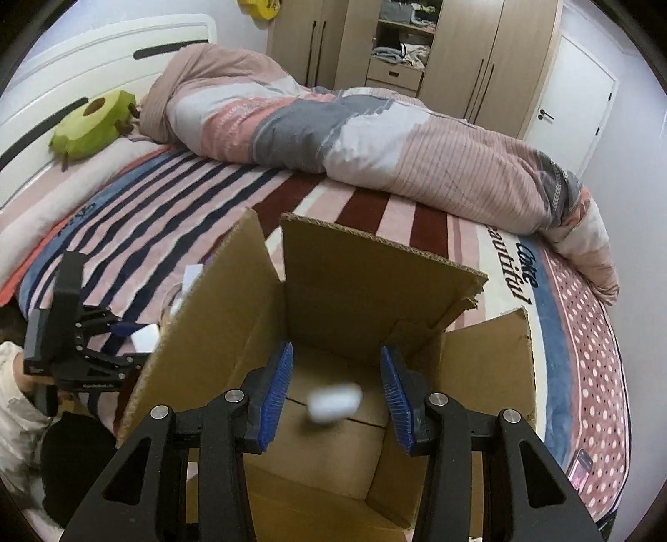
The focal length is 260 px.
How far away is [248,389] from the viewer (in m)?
0.082

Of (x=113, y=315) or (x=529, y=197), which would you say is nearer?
(x=113, y=315)

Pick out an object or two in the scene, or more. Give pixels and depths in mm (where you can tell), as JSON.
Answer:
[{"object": "rolled quilt", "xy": [333, 125], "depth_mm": 479}, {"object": "small white case", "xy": [333, 401], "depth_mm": 197}, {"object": "wardrobe", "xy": [417, 50]}, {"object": "green plush toy", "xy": [89, 125]}, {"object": "charger", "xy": [146, 337], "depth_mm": 246}]

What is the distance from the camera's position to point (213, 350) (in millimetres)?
131

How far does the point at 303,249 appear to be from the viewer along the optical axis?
0.160m

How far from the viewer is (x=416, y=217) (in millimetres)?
493

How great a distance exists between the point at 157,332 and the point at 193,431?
10.20 inches

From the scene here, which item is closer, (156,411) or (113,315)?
(156,411)

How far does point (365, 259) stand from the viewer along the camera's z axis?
0.150 meters

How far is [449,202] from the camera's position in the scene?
50.1 centimetres

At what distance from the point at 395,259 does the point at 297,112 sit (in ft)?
1.729

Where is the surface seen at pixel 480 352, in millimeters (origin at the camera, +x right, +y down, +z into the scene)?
(98, 45, 147)

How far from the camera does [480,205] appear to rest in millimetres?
491

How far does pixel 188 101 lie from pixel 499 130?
6.560ft

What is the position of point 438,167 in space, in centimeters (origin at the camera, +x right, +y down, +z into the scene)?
(22.5, -24.9, 47.2)

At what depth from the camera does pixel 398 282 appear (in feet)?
0.508

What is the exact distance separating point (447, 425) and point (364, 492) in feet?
0.652

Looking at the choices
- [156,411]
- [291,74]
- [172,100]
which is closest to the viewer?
[156,411]
